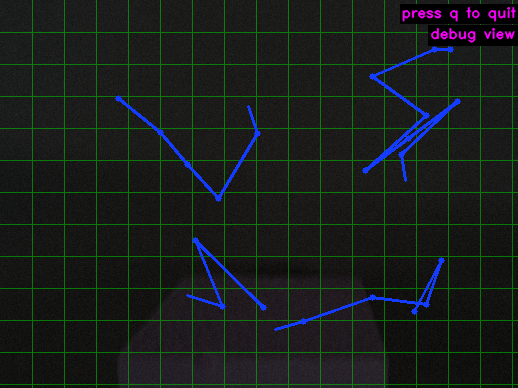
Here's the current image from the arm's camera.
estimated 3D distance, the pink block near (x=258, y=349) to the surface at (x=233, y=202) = 10 cm
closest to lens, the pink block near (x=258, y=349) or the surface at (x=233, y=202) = the pink block near (x=258, y=349)
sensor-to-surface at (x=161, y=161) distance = 20 cm
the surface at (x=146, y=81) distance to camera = 19 cm
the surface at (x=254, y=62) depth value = 19 cm
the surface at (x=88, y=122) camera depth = 19 cm
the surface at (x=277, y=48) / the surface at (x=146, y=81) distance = 5 cm
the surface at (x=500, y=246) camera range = 19 cm
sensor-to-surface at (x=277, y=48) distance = 19 cm
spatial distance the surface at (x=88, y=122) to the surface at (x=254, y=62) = 7 cm
